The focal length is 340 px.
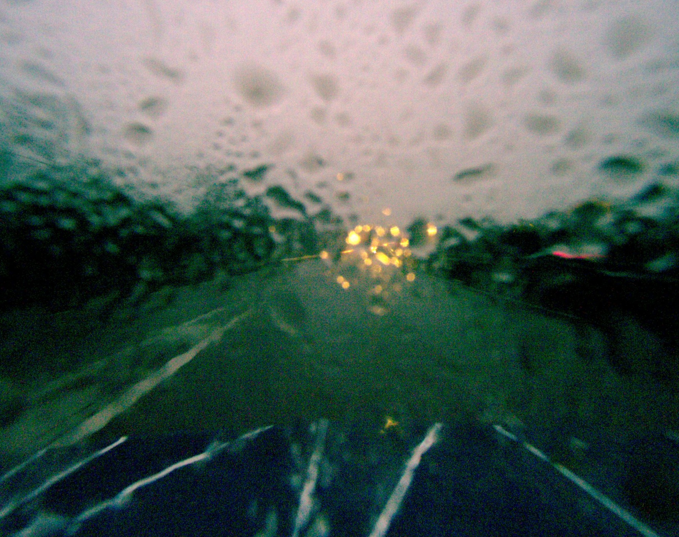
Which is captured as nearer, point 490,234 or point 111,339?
point 111,339

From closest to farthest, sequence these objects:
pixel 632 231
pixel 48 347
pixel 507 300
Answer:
pixel 48 347 → pixel 507 300 → pixel 632 231

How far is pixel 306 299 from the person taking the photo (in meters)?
11.4

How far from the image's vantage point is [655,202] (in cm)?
3082

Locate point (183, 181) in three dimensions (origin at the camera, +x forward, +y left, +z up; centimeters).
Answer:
(5558, 2668, 1487)

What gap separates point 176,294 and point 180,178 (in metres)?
48.7

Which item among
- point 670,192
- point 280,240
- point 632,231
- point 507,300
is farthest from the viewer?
point 280,240

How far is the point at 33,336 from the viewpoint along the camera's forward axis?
23.3ft

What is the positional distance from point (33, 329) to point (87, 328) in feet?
4.48

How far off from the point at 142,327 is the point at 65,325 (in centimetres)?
234

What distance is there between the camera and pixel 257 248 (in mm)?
40739

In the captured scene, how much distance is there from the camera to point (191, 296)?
12932mm

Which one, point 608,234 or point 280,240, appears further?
point 280,240

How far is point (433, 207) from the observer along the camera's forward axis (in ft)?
11.7

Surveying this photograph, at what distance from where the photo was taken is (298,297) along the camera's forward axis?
11.9 meters

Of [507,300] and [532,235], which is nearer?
[507,300]

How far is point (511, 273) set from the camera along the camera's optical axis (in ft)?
39.4

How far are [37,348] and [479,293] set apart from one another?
12.4m

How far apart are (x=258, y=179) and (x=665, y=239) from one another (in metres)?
62.6

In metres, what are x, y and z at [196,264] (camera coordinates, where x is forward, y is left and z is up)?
(26.39, 11.45, 0.33)

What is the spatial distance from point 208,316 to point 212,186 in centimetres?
6182

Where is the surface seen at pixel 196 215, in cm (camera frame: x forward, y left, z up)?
(3828, 1664, 614)

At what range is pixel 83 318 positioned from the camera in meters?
9.21
